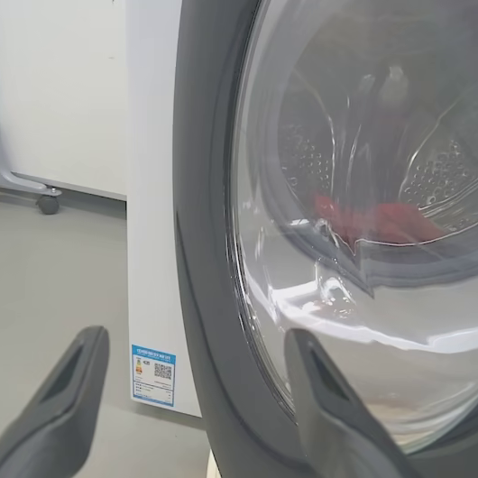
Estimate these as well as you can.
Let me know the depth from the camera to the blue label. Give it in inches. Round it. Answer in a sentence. The depth at the blue label is 24in.
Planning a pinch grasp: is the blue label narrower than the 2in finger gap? no
